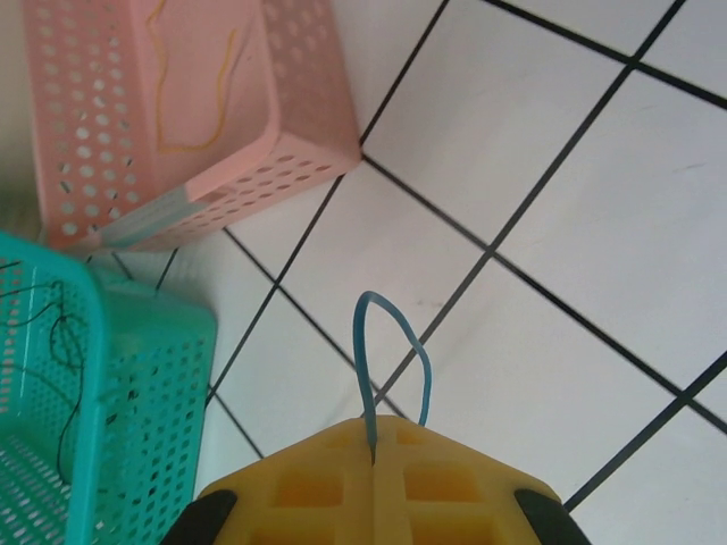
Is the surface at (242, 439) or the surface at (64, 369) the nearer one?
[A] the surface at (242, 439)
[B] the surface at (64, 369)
[A] the surface at (242, 439)
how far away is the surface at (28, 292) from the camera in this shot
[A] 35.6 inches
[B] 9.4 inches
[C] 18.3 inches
[C] 18.3 inches
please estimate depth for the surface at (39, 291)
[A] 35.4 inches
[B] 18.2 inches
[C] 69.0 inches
[B] 18.2 inches
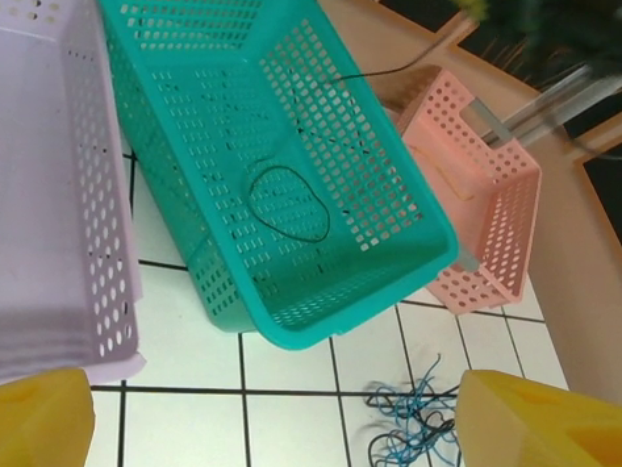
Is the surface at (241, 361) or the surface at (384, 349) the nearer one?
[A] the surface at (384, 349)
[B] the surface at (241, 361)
[B] the surface at (241, 361)
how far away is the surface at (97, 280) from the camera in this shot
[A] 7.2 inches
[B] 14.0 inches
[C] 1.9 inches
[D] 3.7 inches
[B] 14.0 inches
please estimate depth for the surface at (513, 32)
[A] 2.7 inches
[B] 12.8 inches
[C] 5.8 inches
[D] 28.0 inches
[B] 12.8 inches
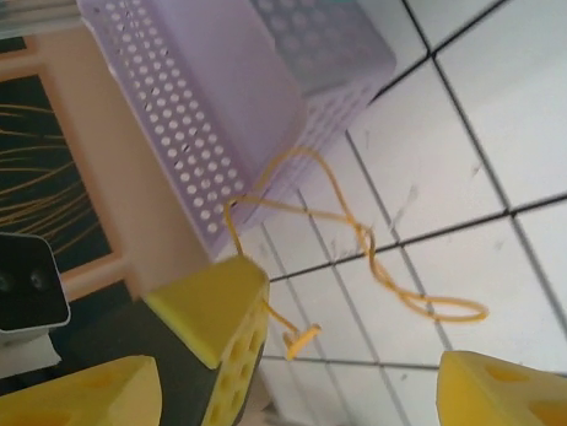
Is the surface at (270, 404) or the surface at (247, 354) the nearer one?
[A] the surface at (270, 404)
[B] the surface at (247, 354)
[B] the surface at (247, 354)
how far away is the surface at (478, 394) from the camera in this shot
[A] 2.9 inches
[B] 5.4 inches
[A] 2.9 inches
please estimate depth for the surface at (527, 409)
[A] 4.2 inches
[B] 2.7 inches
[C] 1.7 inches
[B] 2.7 inches
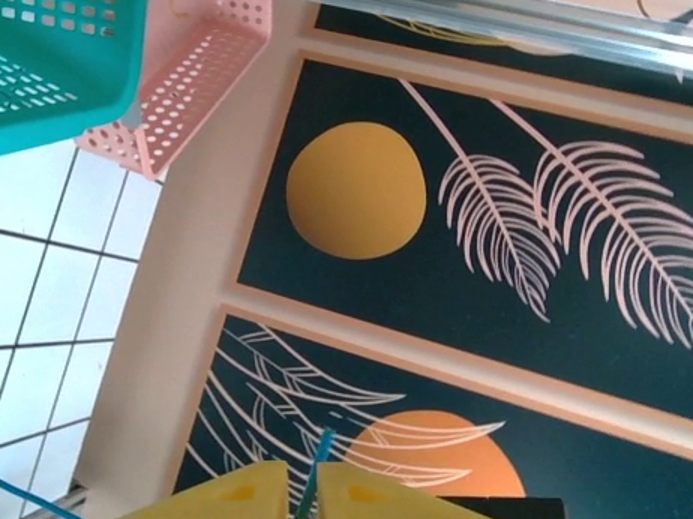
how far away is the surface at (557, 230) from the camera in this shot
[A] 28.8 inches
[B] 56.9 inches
[A] 28.8 inches
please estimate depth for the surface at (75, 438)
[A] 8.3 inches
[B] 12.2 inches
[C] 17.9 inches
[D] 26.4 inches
[D] 26.4 inches
